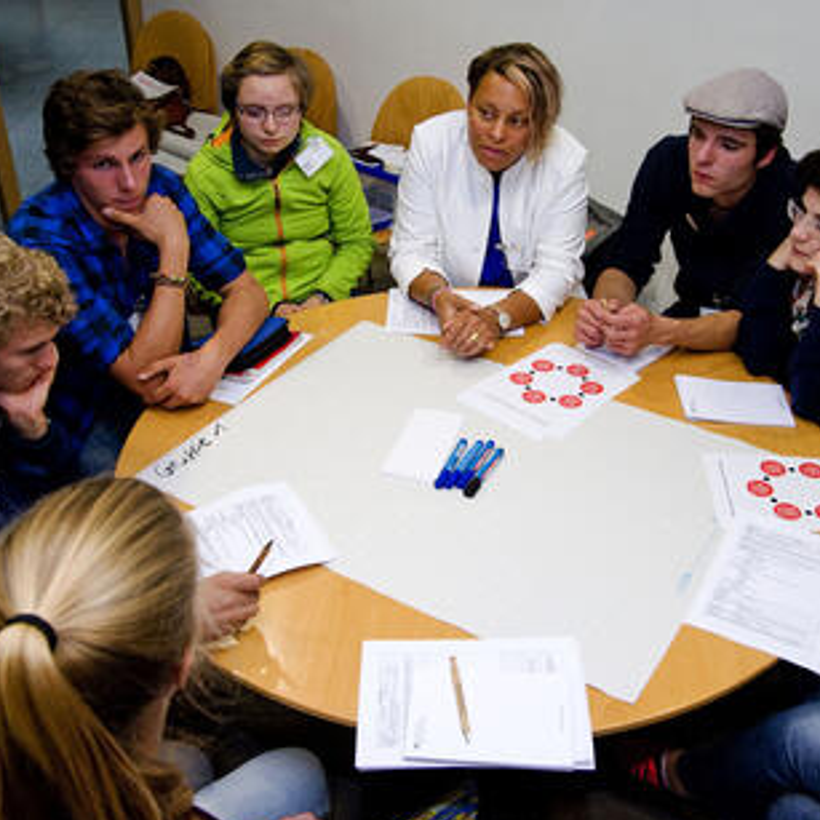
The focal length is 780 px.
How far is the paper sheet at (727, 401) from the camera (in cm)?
183.8
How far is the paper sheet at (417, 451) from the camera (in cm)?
165.6
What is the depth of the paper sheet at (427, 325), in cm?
216.4
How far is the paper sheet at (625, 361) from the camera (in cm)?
197.9
